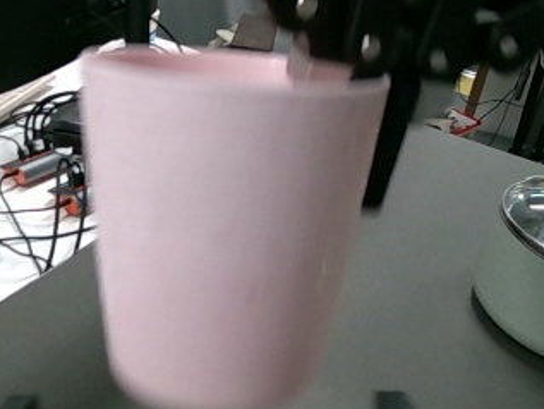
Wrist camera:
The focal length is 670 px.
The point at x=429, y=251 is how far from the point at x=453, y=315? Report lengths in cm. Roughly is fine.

14 cm

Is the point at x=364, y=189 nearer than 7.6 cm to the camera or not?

no

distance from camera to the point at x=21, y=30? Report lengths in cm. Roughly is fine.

89 cm

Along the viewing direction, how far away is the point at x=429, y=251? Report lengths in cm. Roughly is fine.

96 cm

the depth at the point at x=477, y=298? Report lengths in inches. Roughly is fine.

34 in

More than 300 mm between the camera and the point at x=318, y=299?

no

